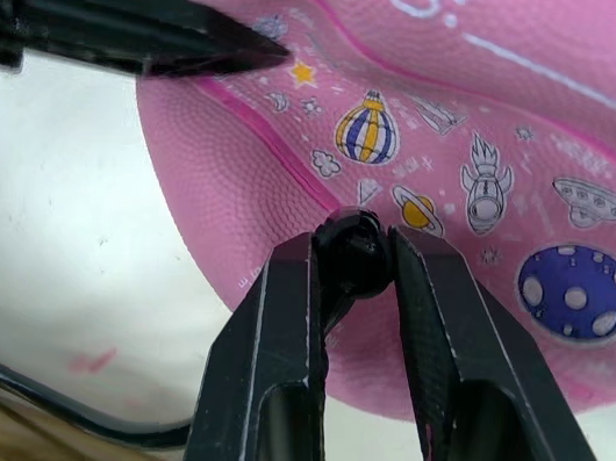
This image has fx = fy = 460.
<question>In this picture, how far from the camera is the spot at pixel (458, 187) (cm)? Return JSON.</question>
<answer>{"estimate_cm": 13}</answer>
<question>how far is it the spot at pixel (107, 23) to the spot at pixel (119, 333)
(in cm) Return JSON.</question>
<answer>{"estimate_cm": 15}</answer>
<question>At what distance from the camera does the spot at pixel (119, 333) appear (cm)? Return JSON.</question>
<answer>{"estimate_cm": 22}</answer>
<question>What is the distance between the camera and the spot at pixel (359, 138) (cm)? Return JSON.</question>
<answer>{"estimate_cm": 14}</answer>
<question>Which is farther out, the spot at pixel (507, 52) or the spot at pixel (1, 396)? Return JSON.</question>
<answer>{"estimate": "spot at pixel (1, 396)"}</answer>
<question>Estimate the camera's range to the spot at pixel (366, 60). (in cm) Return JSON.</question>
<answer>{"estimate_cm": 12}</answer>
